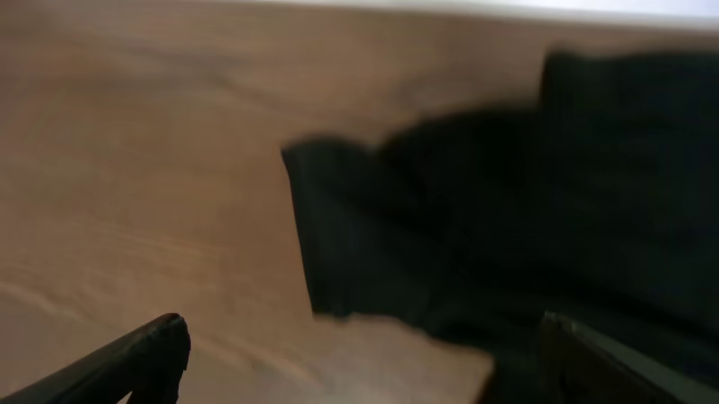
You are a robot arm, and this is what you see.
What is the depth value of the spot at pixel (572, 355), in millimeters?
78
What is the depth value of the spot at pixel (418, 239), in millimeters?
287
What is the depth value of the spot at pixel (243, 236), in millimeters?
308
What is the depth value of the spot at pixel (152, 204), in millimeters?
330
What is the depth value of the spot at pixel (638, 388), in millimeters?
61
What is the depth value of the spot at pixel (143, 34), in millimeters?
394
